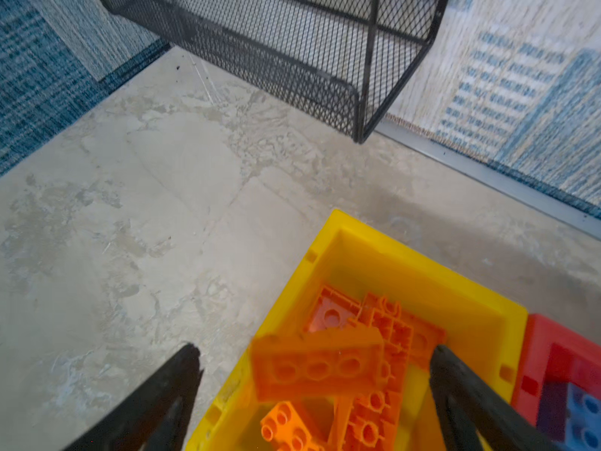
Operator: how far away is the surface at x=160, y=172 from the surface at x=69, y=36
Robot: 9.5 in
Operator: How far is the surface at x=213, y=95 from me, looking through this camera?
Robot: 13.5 in
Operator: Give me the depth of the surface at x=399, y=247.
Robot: 5.9 in
